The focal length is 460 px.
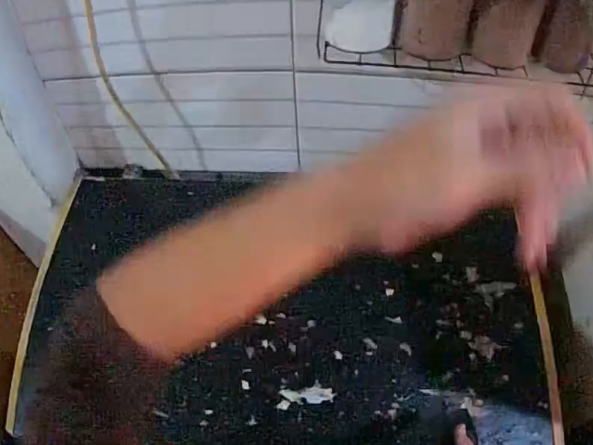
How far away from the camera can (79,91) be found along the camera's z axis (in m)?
0.797

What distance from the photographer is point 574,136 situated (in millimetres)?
179

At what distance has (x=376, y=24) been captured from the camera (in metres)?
0.530

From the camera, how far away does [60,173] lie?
3.009 ft

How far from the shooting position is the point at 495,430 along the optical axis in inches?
23.26

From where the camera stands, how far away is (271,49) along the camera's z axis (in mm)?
695

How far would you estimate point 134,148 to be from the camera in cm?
90.5
